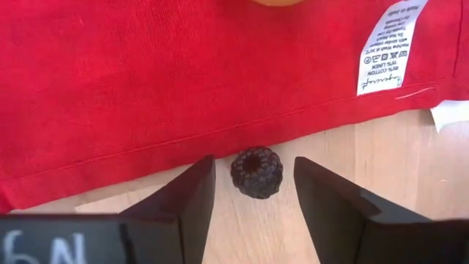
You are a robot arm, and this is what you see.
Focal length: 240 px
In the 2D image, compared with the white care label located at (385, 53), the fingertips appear lower.
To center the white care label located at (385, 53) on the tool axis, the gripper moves 6.0 cm right and 5.1 cm up.
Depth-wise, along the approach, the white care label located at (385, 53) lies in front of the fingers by 2.0 cm.
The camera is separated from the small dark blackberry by 10.2 cm.
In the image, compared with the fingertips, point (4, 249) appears lower.
